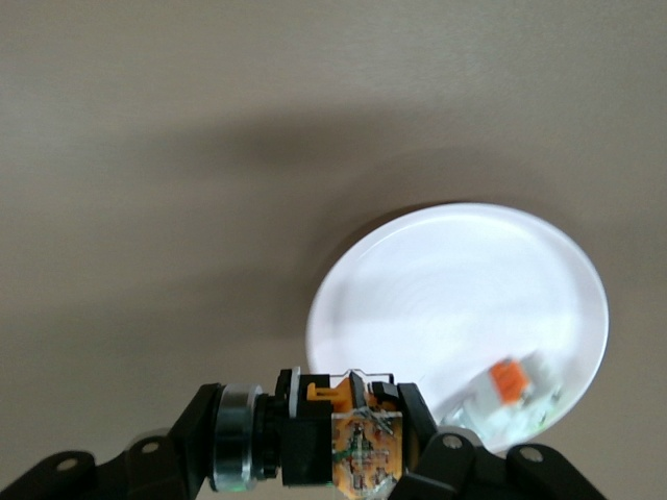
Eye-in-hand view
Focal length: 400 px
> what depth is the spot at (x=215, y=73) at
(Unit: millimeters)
225
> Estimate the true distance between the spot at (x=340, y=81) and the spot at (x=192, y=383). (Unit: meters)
0.237
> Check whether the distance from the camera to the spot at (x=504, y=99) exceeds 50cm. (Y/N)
N
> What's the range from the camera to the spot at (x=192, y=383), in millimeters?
302
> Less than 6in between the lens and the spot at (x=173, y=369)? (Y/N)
N
